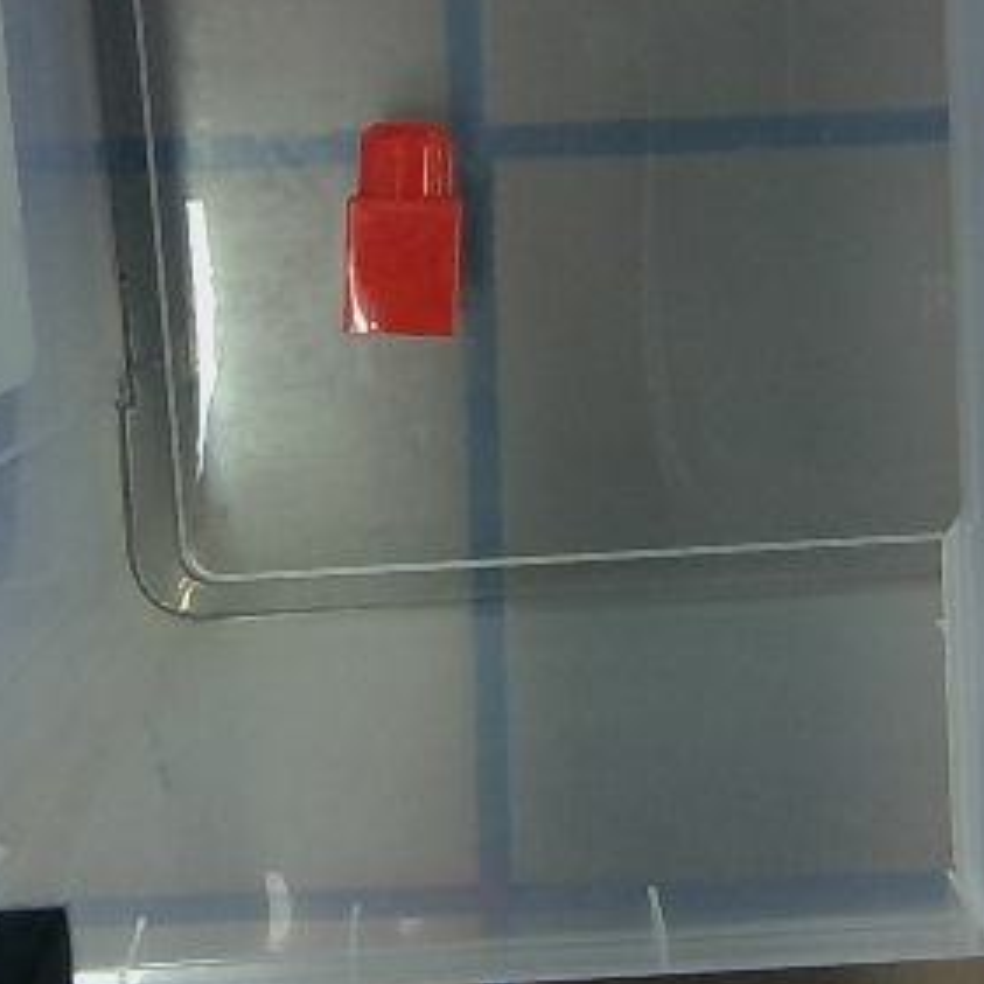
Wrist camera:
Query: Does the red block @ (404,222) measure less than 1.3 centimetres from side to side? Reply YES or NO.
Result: NO.
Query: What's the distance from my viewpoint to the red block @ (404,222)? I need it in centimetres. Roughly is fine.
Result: That's 44 centimetres.
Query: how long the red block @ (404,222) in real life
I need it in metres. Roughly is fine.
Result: That's around 0.06 metres.
